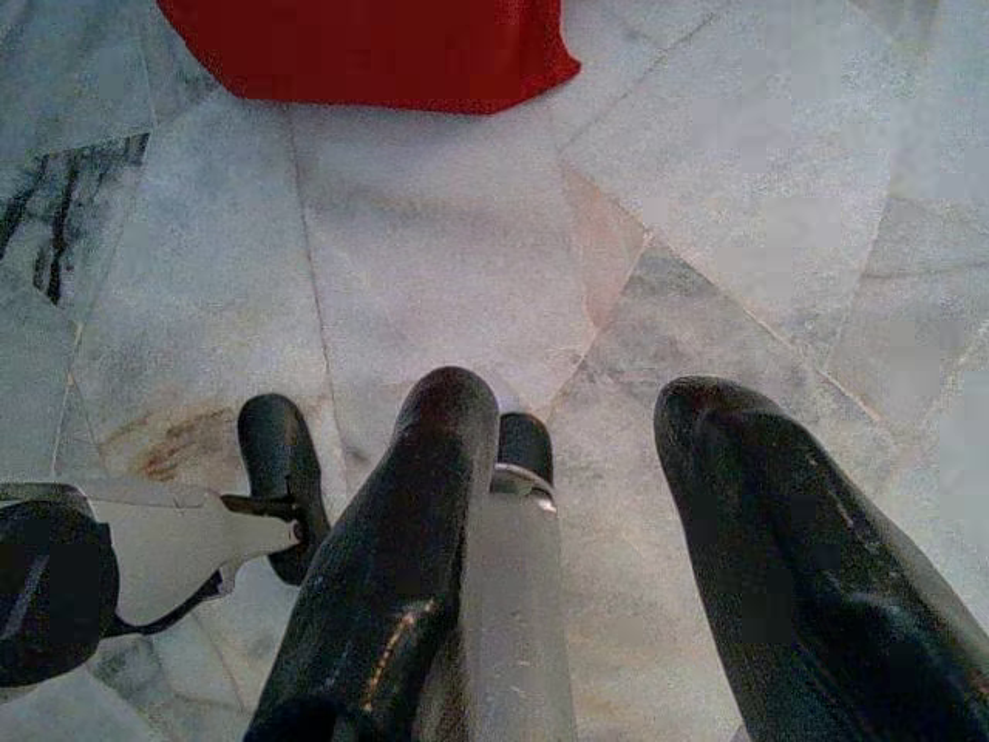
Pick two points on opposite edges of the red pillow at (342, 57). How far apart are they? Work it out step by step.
Real size ~ 36.2 cm
Edge pixels: (197, 57), (575, 57)
Size in pixels = 575 - 197 = 378 px
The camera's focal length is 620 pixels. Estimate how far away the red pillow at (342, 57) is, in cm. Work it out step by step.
Distance = focal length * real size / size in pixels = 620 * 36.2 / 378 = 59.4 cm
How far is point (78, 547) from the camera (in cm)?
30.1
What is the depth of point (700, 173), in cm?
61.6
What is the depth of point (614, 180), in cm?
62.2
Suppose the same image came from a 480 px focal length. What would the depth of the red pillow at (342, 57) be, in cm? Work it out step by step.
Distance = focal length * real size / size in pixels = 480 * 36.2 / 378 = 46.0 cm
